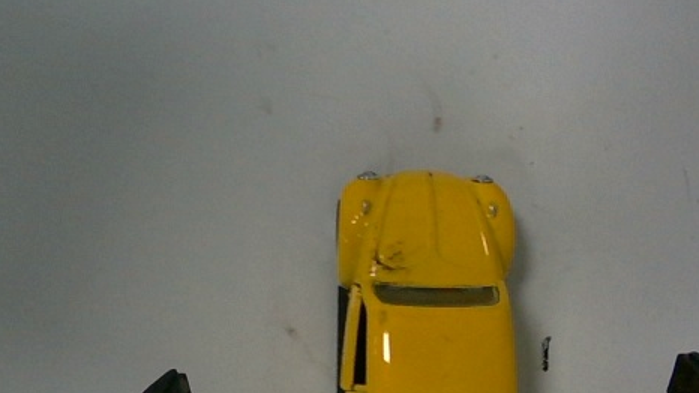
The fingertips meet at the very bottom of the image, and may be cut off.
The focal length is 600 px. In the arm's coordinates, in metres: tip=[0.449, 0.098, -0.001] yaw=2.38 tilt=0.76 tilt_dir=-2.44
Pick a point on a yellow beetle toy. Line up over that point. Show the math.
Yellow beetle toy: at (431, 384)
Where the gripper would land: (375, 376)
Offset right in the image ~ 0.012 m
Offset up in the image ~ -0.002 m
Image right, in the arm's axes = (cos(yaw), sin(yaw)) = (cos(2.38), sin(2.38)) = (-0.724, 0.690)
Image up, in the arm's axes = (-sin(yaw), cos(yaw)) = (-0.690, -0.724)
Move = offset right * image right + offset up * image up = 0.012 * (-0.724, 0.690) + (-0.002) * (-0.690, -0.724) = (-0.007, 0.010) m
Goal = tip + move = (0.449, 0.098) + (-0.007, 0.010) = (0.442, 0.108) m
Distance to move = sqrt((-0.007)**2 + 0.010**2) = 0.012 m
Lined up already (within 0.02 m)? 0.012 < 0.02, so yes
